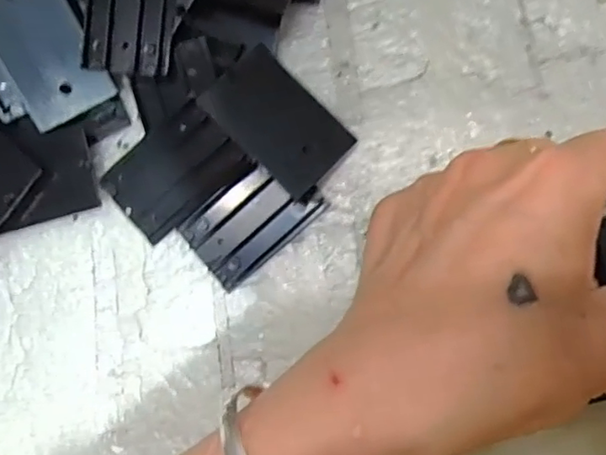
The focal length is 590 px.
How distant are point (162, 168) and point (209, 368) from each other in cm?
8.2

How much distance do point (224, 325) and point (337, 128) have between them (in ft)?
0.301

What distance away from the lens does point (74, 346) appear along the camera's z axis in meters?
0.249

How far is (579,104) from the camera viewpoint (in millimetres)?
232

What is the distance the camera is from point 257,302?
24.2 centimetres

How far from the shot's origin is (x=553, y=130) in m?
0.231

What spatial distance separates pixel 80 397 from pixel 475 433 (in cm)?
16.6

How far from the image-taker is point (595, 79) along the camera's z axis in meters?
0.232

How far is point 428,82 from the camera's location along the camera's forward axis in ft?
0.789

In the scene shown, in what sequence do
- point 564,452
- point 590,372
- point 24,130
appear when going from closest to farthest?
point 590,372
point 564,452
point 24,130

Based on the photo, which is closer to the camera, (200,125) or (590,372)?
(590,372)

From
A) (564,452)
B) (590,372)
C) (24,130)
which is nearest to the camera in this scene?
(590,372)

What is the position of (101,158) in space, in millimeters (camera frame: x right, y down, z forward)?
(-85, -29, 249)

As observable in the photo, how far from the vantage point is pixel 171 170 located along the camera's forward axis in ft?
0.789

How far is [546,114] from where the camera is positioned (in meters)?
0.233

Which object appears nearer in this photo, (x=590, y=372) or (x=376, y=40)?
(x=590, y=372)

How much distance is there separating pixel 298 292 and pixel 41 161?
119mm

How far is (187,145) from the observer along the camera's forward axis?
236mm

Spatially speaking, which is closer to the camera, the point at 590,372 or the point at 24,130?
the point at 590,372

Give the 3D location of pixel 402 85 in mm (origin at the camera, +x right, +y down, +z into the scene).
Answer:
(41, -58, 242)

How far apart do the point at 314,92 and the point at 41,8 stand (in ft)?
0.372

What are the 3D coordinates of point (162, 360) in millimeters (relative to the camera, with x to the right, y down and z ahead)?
(-57, 54, 244)

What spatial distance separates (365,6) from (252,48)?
0.051m
